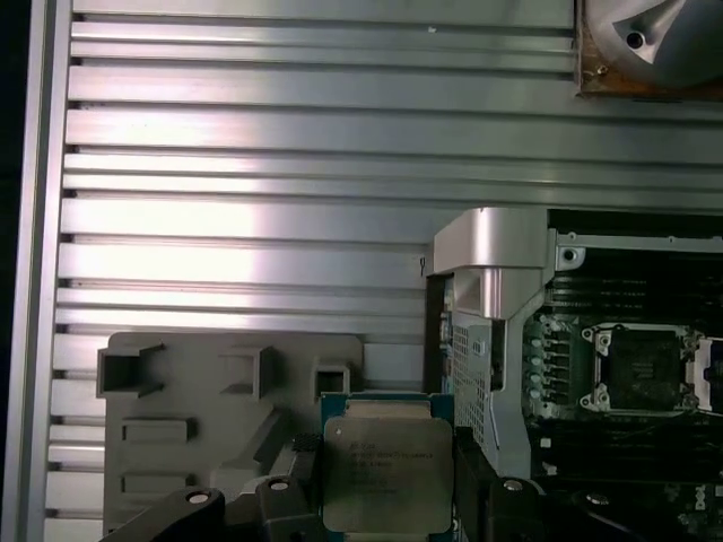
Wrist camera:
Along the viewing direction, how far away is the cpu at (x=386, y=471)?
14.8 centimetres

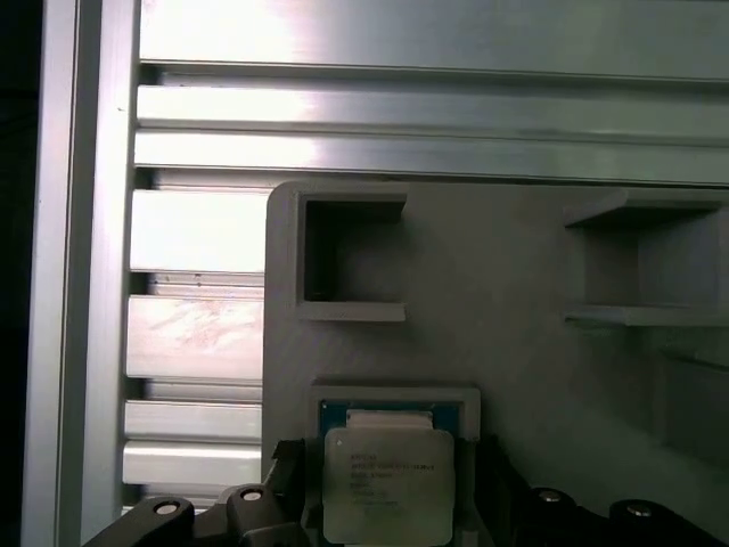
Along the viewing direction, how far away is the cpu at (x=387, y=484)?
14.5 centimetres

